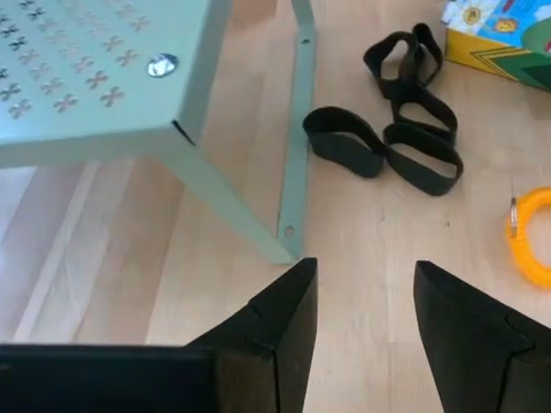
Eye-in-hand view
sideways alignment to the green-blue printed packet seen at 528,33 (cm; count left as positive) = -13
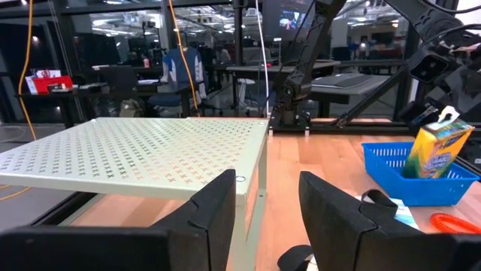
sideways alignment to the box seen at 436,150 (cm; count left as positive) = -27
